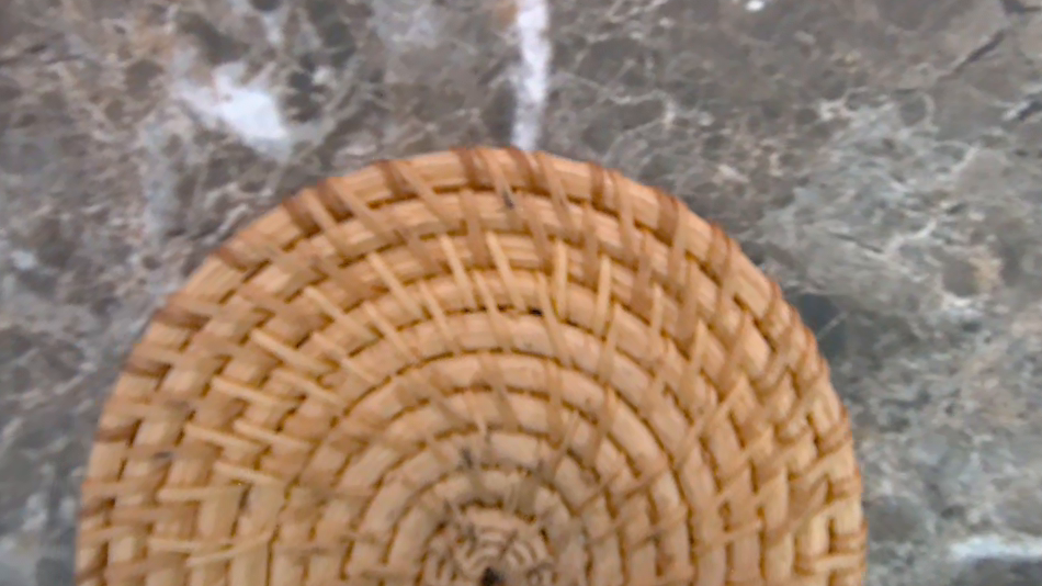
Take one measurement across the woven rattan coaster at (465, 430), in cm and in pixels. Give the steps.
Real span ≈ 10.4 cm
Edges: (80, 513), (861, 513)
Span in the image = 861 − 80 = 781 px
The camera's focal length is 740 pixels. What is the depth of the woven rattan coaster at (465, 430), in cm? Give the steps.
Depth = focal length × real span ÷ span in the image = 740 × 10.4 ÷ 781 = 9.9 cm
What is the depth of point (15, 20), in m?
0.095
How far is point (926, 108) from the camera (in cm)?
11.0
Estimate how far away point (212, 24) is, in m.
0.097
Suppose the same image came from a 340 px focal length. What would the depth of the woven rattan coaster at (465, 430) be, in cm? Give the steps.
Depth = focal length × real span ÷ span in the image = 340 × 10.4 ÷ 781 = 4.5 cm
